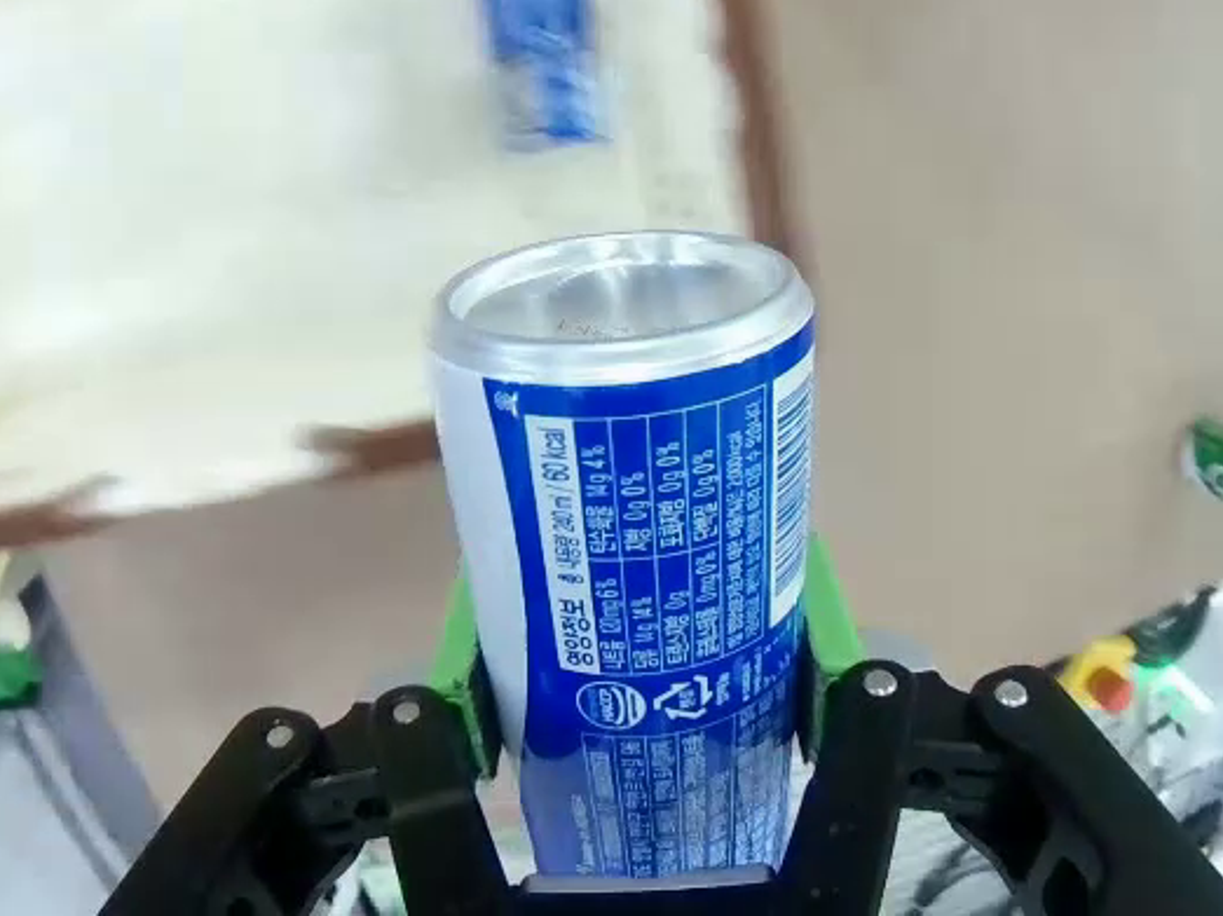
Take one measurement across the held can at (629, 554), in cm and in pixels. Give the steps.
Physical size ≈ 4.6 cm
Edge pixels: (462, 554), (804, 554)
Size in pixels = 804 - 462 = 342 px
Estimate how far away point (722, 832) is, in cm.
11.9
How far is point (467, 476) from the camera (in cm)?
10.4
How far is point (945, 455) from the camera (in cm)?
50.7
